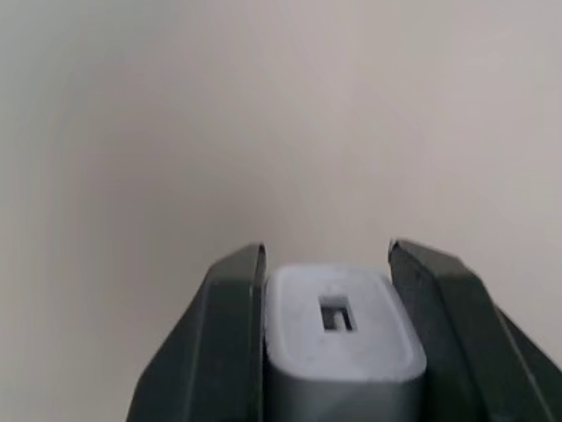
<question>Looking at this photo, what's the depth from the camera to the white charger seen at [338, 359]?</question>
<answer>7 cm.</answer>
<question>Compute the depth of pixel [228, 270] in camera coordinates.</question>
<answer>8 cm.</answer>
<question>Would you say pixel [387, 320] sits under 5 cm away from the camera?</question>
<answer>No.</answer>
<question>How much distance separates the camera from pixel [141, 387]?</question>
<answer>6 cm.</answer>
